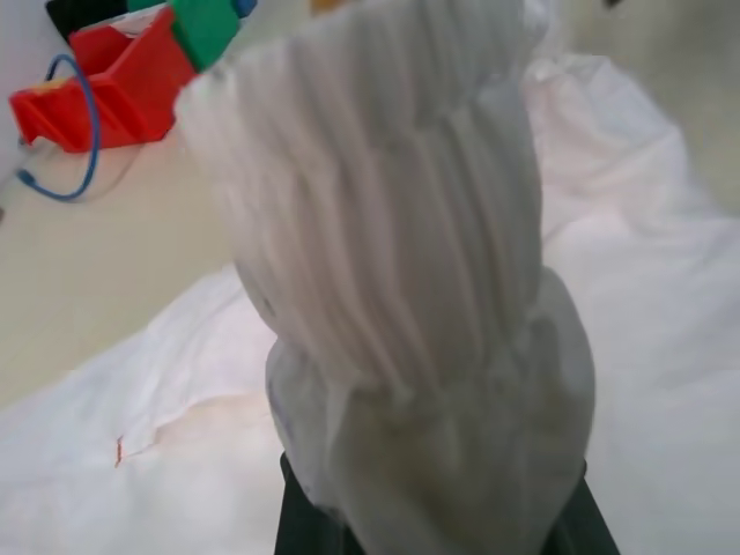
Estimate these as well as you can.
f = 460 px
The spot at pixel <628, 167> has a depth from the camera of twenty-four centimetres.
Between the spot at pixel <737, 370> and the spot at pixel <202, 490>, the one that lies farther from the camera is the spot at pixel <202, 490>.
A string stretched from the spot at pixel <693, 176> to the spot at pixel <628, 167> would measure three centimetres.
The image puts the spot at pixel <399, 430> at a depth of eight centimetres.
